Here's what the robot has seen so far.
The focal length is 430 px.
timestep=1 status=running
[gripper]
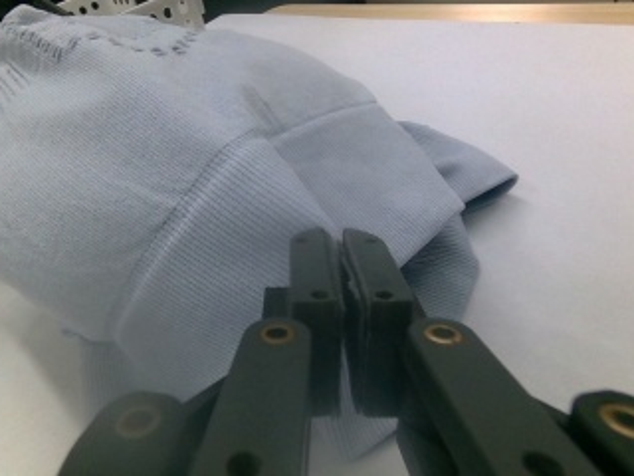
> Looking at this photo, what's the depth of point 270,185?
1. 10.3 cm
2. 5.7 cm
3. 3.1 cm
1. 10.3 cm
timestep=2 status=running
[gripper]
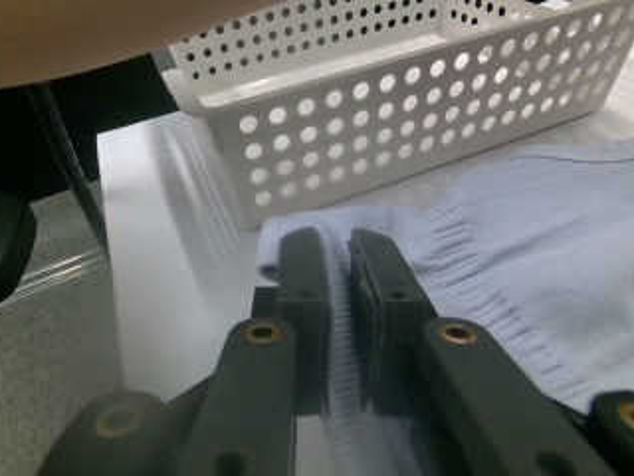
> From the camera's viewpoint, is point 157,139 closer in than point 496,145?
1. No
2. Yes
1. No
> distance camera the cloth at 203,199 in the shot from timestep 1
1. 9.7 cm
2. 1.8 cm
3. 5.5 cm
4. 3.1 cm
1. 9.7 cm
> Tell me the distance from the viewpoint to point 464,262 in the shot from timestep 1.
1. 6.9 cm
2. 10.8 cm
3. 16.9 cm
3. 16.9 cm
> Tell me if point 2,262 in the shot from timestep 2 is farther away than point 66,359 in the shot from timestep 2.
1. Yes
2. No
2. No
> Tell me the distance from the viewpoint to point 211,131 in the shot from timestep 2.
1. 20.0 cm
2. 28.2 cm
1. 20.0 cm
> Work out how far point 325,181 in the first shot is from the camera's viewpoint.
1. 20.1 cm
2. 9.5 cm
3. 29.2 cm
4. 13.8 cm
4. 13.8 cm
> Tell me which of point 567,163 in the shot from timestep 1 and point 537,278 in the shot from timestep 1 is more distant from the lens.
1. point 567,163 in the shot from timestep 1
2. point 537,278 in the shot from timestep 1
1. point 567,163 in the shot from timestep 1
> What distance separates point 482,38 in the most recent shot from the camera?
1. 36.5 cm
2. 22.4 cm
2. 22.4 cm
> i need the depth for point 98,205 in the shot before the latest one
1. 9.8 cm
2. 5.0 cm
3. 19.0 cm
1. 9.8 cm
